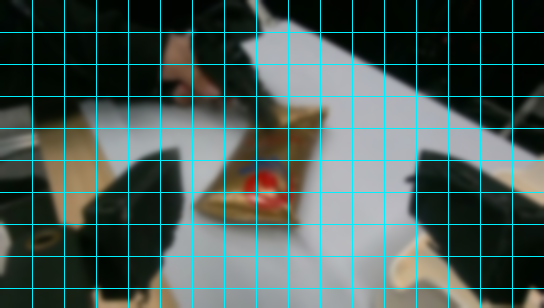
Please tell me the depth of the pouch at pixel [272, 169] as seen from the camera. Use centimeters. Approx. 28.0 cm.
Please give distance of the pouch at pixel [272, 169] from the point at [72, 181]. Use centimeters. Approx. 20.4 cm.
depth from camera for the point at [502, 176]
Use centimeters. Approx. 29.7 cm.
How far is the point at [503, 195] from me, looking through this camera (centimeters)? Approx. 6.7 cm.
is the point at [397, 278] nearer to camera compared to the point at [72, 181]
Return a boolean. True
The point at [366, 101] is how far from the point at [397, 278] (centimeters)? Approx. 33.0 cm.
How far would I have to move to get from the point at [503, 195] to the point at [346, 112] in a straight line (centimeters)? Approx. 38.6 cm.
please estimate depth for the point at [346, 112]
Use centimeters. Approx. 44.2 cm.
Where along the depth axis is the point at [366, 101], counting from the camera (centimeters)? Approx. 47.6 cm.
